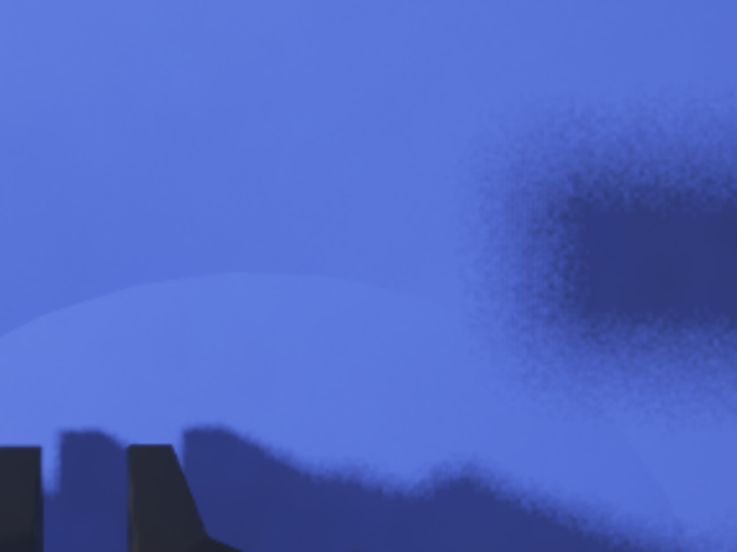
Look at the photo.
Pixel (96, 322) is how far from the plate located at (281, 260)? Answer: Roughly 26mm
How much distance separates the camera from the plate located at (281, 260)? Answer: Roughly 139mm
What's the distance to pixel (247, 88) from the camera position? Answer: Roughly 127mm
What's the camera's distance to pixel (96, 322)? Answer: Roughly 133mm
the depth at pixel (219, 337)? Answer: Roughly 139mm
